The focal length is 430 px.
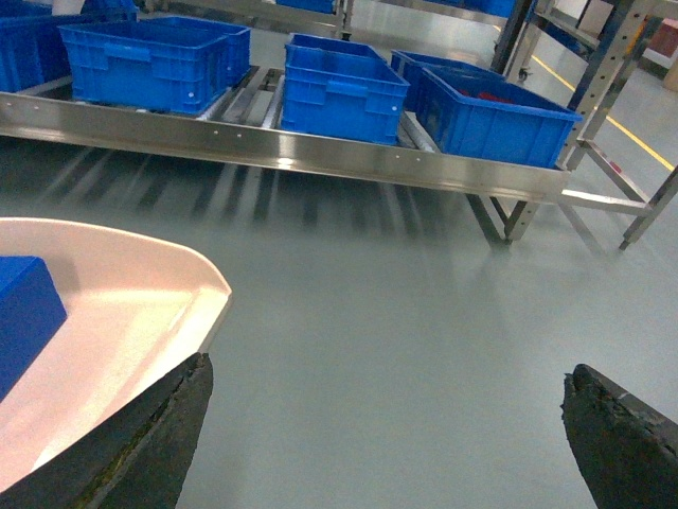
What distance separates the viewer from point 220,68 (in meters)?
1.376

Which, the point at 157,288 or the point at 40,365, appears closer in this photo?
the point at 40,365

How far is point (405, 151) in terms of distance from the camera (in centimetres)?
114.6

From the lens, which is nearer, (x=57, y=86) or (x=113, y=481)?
(x=113, y=481)

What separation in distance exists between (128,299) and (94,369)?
5.2 cm

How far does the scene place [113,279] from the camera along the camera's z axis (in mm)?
272

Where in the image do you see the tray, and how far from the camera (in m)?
[160,287], 0.278 m

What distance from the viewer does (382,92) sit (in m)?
1.120

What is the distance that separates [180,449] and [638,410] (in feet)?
0.294

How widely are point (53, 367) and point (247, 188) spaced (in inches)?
54.03

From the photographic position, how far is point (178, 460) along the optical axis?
8.6cm

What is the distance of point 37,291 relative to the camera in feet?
0.759

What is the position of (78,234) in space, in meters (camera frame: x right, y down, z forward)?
(-0.167, -0.018, 0.265)

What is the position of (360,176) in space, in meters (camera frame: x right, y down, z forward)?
(0.042, -0.240, 1.175)

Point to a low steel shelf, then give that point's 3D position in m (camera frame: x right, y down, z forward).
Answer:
[287,148], at (-0.154, -0.303, 1.121)

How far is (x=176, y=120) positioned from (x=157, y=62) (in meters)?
0.161

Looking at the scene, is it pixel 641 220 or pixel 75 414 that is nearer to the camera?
pixel 75 414

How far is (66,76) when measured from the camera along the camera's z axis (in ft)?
3.955

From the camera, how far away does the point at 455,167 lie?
119.4 cm
